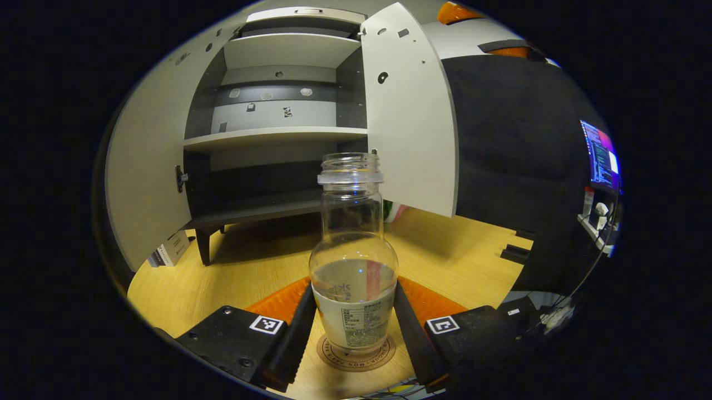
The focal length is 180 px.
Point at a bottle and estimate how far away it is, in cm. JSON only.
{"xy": [352, 260], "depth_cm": 9.8}
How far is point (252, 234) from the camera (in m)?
0.482
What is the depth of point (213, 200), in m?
0.440
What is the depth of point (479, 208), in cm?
81.7
